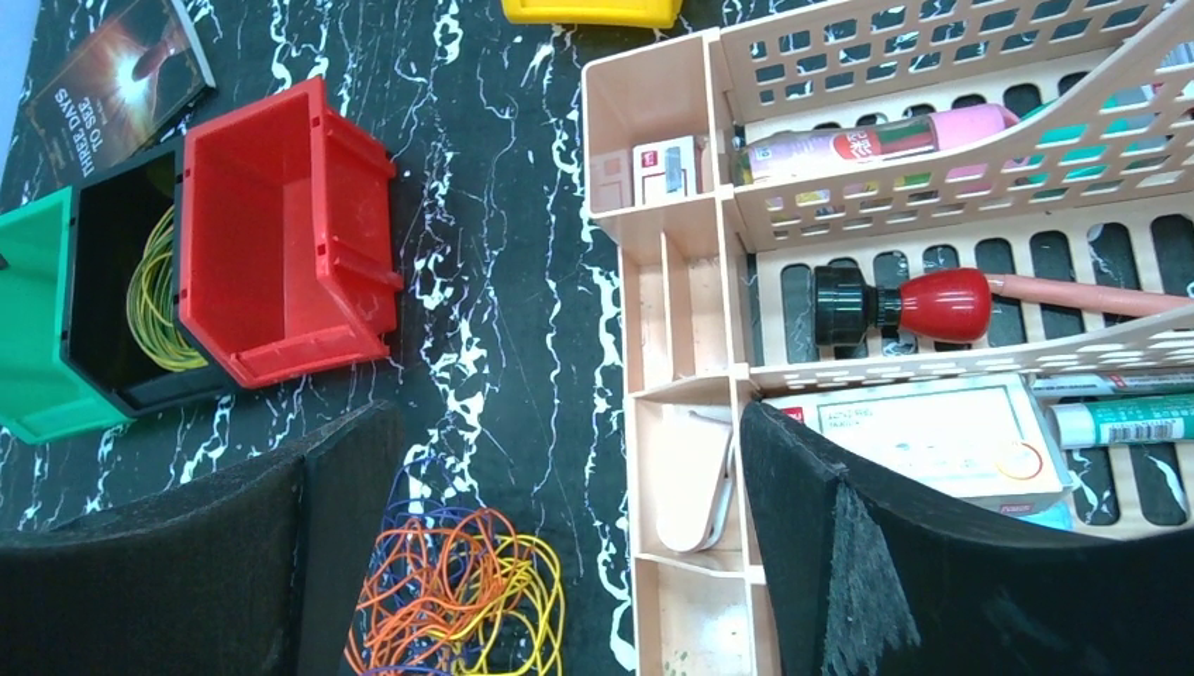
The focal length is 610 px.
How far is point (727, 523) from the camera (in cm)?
27.5
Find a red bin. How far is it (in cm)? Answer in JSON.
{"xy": [287, 278], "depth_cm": 46.9}
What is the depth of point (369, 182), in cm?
42.5
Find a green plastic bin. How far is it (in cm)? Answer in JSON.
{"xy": [51, 407], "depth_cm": 48.5}
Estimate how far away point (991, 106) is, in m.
0.276
